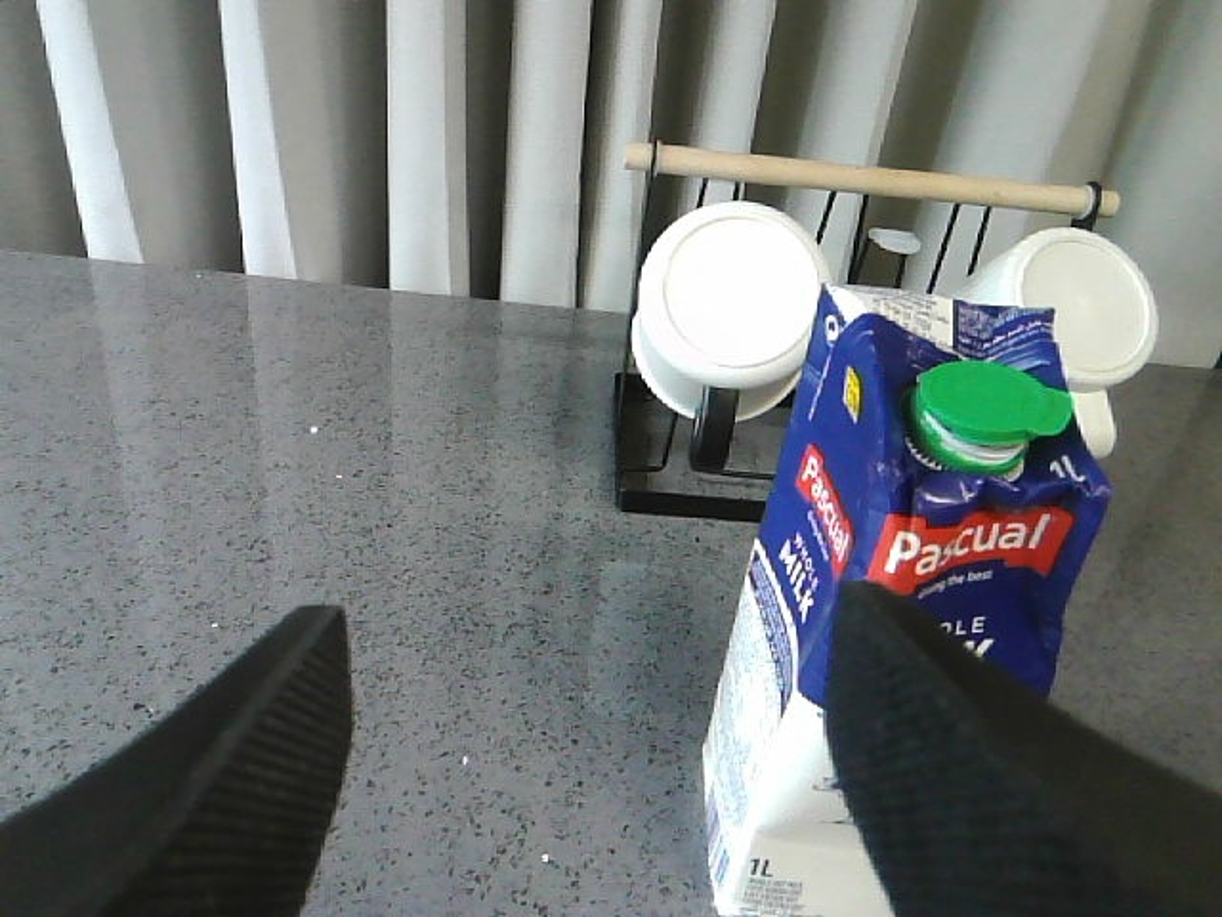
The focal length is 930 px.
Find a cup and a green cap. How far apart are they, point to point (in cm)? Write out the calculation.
Cup: pixel (732, 276), depth ≈ 41.7 cm
Green cap: pixel (978, 411), depth ≈ 22.4 cm
Difference across the image ≈ 7.0 cm
Depth difference = 41.7 - 22.4 = 19.3 cm
Distance = √(difference across the image² + depth difference²) = √(7.0² + 19.3²) = 20.5 cm
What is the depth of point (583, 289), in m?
0.71
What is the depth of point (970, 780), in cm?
7.9
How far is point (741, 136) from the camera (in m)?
0.64
